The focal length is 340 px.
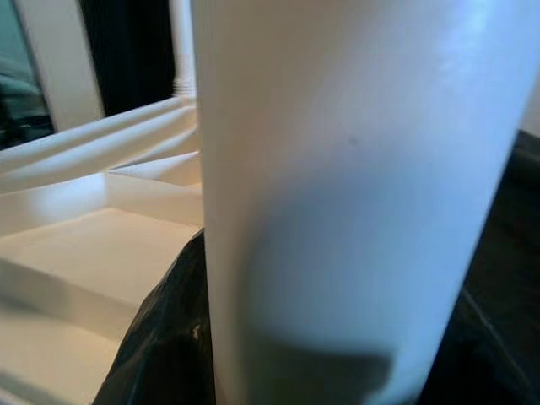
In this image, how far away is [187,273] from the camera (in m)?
0.068

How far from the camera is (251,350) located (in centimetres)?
5.9

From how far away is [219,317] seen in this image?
6.2 centimetres

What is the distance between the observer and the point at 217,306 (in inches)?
2.43

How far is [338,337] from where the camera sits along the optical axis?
0.055 metres

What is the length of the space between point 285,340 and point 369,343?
0.014 meters

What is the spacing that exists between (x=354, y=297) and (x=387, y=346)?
0.035ft

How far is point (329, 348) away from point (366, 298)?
0.035 feet

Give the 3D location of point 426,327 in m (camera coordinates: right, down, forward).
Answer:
(0.026, 0.021, 0.056)

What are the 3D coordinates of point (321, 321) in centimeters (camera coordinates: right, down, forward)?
(0.8, 2.0, 5.4)

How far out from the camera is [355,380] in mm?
57

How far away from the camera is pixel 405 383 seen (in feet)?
0.191

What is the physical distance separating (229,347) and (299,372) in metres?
0.013

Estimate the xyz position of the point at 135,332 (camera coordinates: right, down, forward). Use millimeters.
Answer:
(-24, 24, 61)

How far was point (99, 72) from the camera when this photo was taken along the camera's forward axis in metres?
0.815

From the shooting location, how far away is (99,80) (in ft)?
2.696
